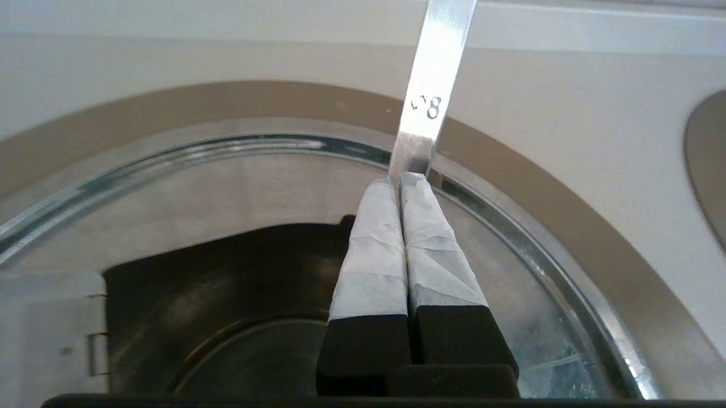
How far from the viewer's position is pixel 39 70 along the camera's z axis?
19.7 cm

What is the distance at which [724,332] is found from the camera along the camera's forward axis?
0.165m

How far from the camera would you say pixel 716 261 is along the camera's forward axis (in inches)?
7.33

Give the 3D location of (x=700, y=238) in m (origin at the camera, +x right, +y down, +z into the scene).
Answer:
(0.179, 0.016, 0.193)

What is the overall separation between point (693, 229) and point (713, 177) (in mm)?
42

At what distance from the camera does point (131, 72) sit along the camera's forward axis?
0.208m

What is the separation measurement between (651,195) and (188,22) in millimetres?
294

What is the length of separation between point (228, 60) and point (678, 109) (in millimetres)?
298

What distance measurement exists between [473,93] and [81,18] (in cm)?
24.3

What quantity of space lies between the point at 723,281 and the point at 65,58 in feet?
1.205

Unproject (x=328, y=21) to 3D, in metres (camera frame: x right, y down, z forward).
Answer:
(-0.023, -0.125, 0.244)

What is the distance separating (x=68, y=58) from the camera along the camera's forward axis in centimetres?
20.5

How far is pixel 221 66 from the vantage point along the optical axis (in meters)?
0.219

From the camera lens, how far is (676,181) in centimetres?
21.3

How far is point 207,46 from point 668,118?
0.304 metres

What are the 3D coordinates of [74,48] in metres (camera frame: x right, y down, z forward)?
(-0.167, -0.093, 0.210)

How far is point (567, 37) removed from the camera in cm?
27.7

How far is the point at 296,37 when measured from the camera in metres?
0.240
